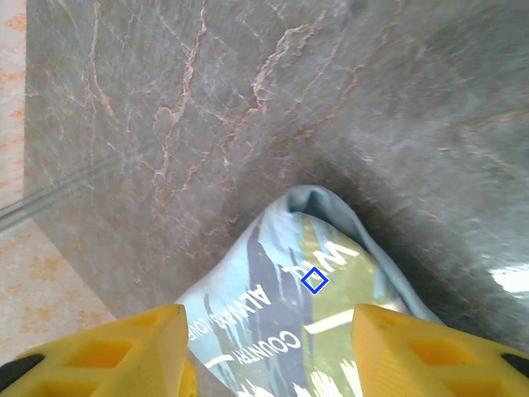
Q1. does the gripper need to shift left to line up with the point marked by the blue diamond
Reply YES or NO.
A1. NO

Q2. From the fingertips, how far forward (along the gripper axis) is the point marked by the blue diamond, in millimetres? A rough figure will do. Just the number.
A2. 46

